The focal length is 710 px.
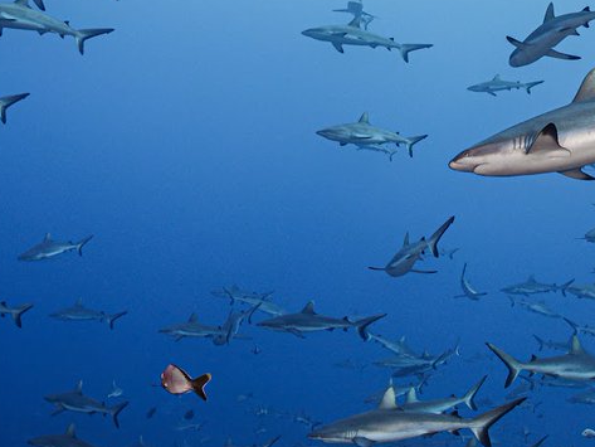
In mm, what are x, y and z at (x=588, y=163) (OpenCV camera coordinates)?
(1789, -373, 4144)

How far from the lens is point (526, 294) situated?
23.0 meters

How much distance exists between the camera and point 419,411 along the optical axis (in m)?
7.39

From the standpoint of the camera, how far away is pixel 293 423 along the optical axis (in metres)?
75.0

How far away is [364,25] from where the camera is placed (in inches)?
889

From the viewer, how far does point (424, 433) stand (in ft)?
24.5

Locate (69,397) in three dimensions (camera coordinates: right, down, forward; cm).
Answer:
(-511, 413, 1750)

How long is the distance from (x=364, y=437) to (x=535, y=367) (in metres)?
3.70

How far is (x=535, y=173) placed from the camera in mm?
4480

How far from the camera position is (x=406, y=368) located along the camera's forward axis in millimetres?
19194

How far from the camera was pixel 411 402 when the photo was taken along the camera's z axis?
8.37m

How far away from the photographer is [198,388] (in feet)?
20.9

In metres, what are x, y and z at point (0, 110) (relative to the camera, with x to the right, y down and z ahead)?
(-5.66, -2.14, 15.78)
